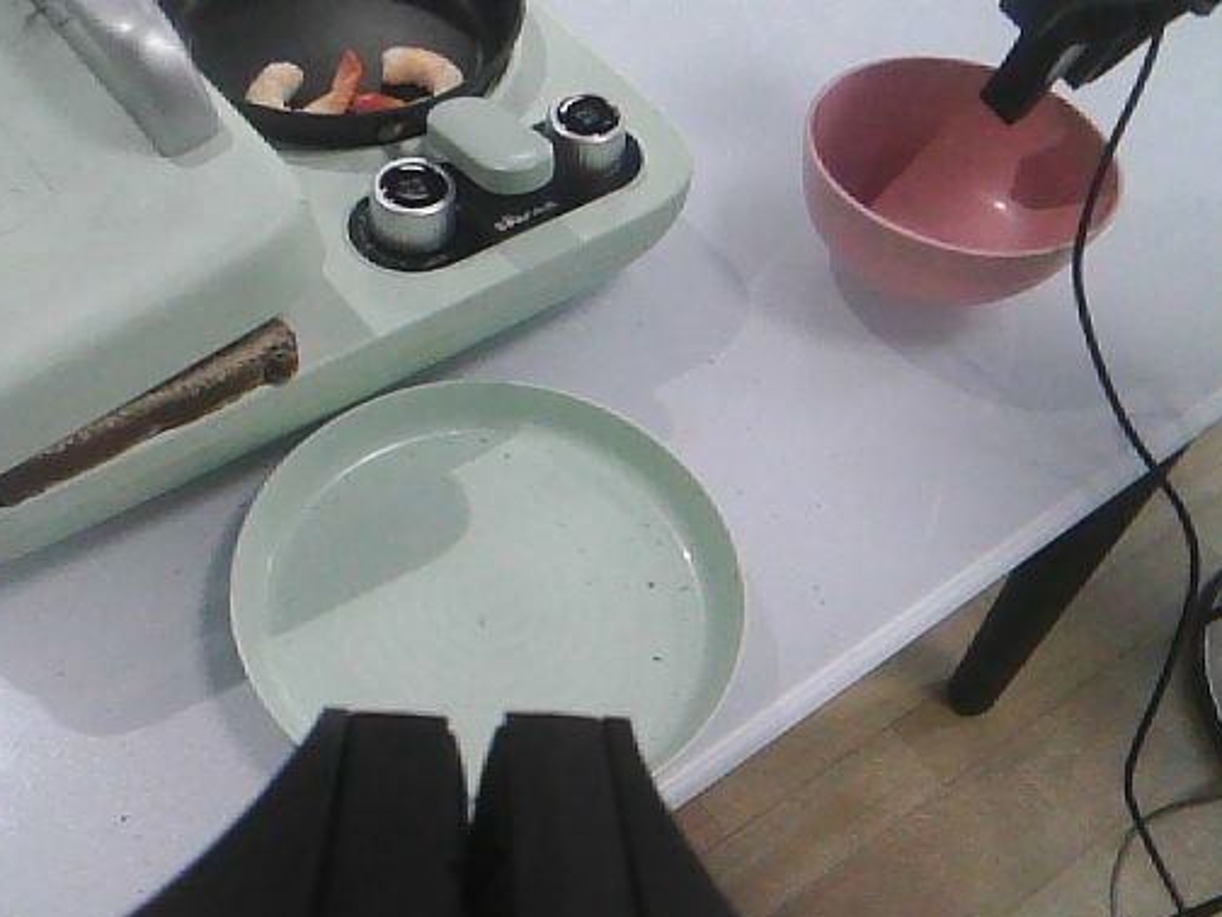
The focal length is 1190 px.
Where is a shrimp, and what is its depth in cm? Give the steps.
Pixel: (430, 71)
Edges: (384, 61), (463, 78)
Size in the image = √((463 - 384)² + (78 - 61)²) = 81 px
Physical size ≈ 3.6 cm
Depth = focal length × physical size / size in the image = 1190 × 3.6 / 81 = 52.9 cm
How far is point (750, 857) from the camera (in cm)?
119.6
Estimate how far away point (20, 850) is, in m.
0.387
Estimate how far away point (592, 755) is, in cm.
10.6
